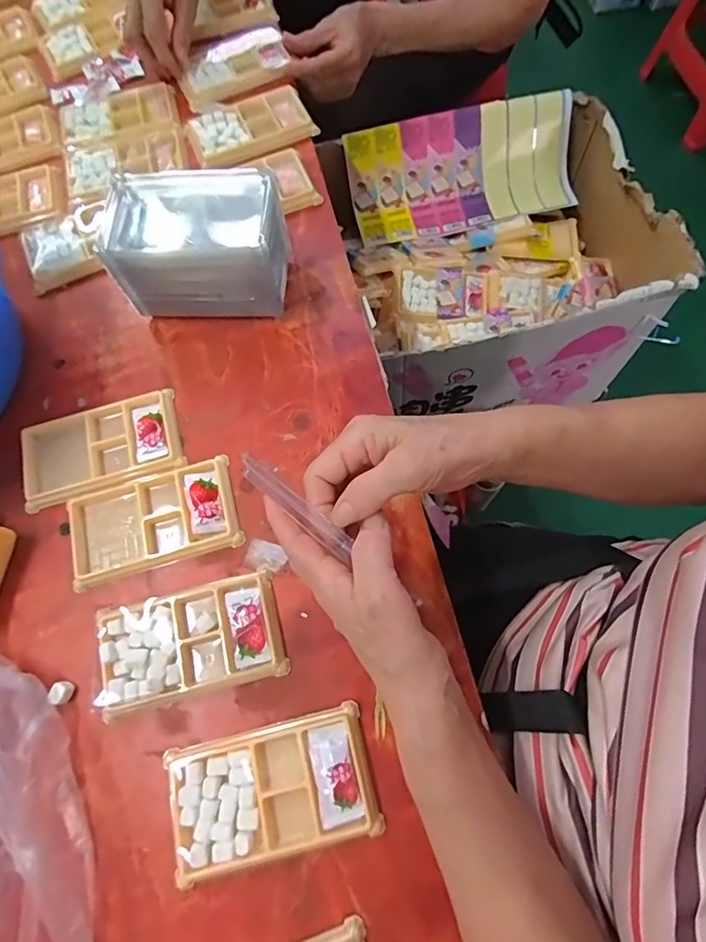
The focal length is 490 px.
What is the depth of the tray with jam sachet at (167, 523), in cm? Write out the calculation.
Opposite edges: (71, 546), (234, 498)
True size ≈ 14.0 cm
Size in the image = √((234 - 71)² + (546 - 498)²) = 170 px
Distance = focal length · true size / size in the image = 490 · 14.0 / 170 = 40.4 cm
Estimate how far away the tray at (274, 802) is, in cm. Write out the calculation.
Opposite edges: (171, 821), (369, 767)
True size ≈ 13.9 cm
Size in the image = √((369 - 171)² + (821 - 767)²) = 205 px
Distance = focal length · true size / size in the image = 490 · 13.9 / 205 = 33.2 cm
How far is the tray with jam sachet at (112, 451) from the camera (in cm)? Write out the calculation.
Opposite edges: (22, 473), (178, 427)
True size ≈ 14.2 cm
Size in the image = √((178 - 22)² + (473 - 427)²) = 163 px
Distance = focal length · true size / size in the image = 490 · 14.2 / 163 = 42.7 cm
